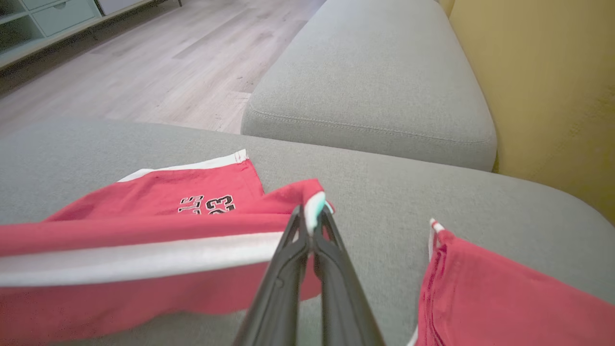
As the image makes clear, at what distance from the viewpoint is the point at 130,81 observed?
1.31 m

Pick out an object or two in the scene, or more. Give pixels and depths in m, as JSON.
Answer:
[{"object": "garment", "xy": [144, 250], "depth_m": 0.104}]

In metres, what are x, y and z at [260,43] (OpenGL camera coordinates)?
(-0.332, 1.030, -1.620)

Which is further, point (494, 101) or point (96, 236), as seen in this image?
point (494, 101)

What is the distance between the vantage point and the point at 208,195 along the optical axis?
0.30m

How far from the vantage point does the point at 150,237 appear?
0.10 meters

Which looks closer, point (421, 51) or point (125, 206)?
point (125, 206)

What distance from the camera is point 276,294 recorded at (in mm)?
63

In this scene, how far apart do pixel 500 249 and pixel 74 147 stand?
0.64m

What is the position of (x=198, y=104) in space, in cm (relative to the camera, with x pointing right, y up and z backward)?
(-53.3, 42.6, -114.3)

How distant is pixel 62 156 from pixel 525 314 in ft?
2.06

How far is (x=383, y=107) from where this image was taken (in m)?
0.48

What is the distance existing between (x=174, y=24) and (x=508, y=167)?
2.53 metres

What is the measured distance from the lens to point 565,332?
172 millimetres

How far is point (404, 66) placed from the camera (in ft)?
1.86

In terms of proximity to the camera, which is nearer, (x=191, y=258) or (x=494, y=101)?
(x=191, y=258)

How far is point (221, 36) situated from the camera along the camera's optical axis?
1.72 meters

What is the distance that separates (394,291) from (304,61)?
1.892 ft
